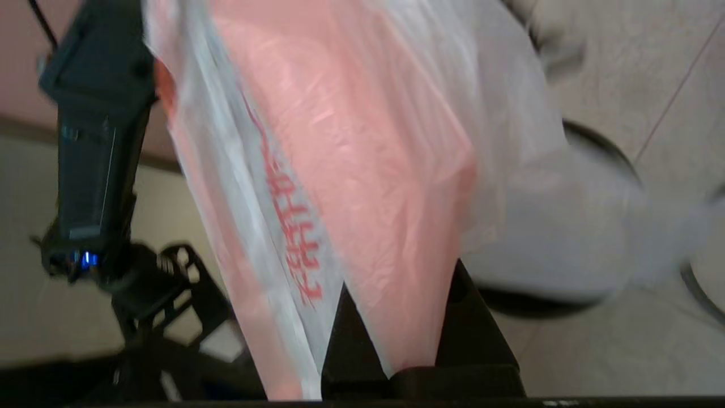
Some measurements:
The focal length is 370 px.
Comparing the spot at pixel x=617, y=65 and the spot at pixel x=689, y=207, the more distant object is the spot at pixel x=617, y=65.
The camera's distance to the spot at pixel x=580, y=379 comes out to 60.7 centimetres.
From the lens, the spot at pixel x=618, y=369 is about 57.9 centimetres away.
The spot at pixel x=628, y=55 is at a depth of 65.4 centimetres.
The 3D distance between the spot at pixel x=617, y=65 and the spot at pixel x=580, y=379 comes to 56.2 centimetres.
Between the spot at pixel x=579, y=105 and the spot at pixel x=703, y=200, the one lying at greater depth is the spot at pixel x=579, y=105.
